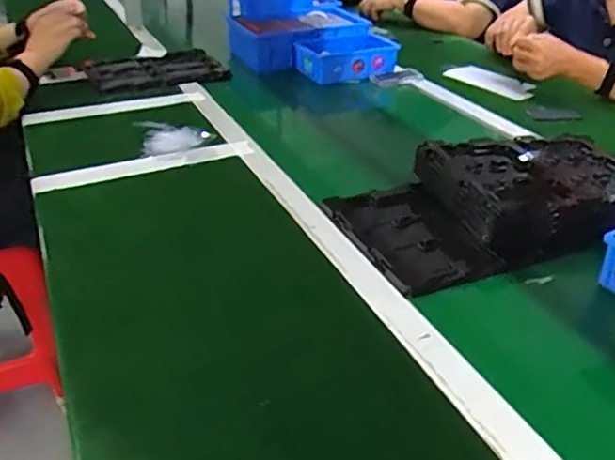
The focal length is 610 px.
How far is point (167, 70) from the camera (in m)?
1.244
